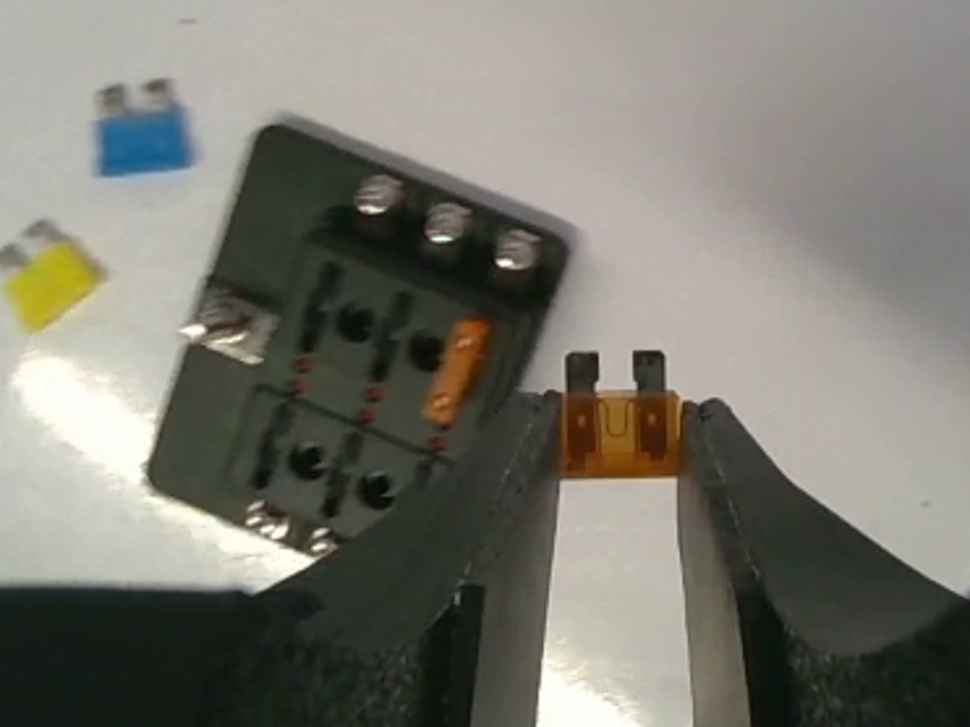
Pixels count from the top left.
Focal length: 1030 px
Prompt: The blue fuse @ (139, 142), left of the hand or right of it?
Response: left

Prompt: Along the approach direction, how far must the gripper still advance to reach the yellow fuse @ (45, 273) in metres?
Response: ~0.063 meters

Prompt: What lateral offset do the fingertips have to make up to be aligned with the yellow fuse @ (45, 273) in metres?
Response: left 0.123 meters

